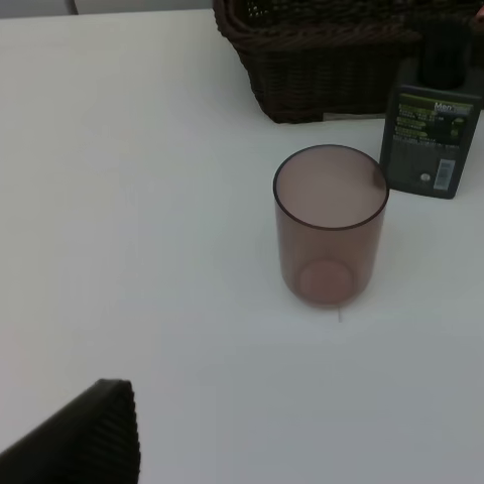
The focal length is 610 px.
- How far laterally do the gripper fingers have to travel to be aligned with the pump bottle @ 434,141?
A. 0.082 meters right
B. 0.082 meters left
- A.
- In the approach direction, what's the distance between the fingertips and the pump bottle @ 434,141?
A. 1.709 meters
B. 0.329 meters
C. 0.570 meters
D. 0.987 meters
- B.
